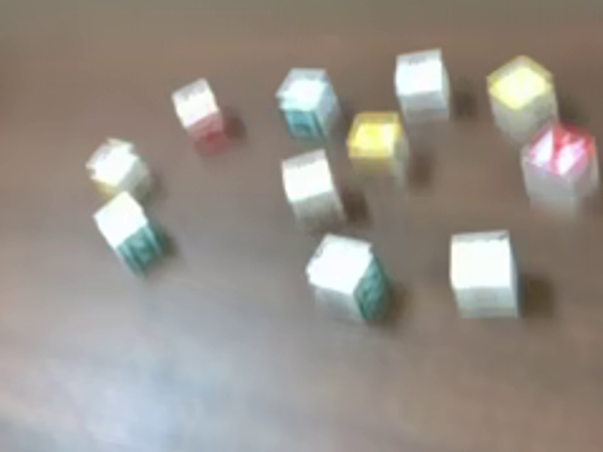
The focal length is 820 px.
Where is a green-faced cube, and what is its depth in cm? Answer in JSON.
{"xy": [344, 268], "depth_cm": 45.8}
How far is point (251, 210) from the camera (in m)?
0.566
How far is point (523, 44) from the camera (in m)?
0.579
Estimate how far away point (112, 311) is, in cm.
54.6
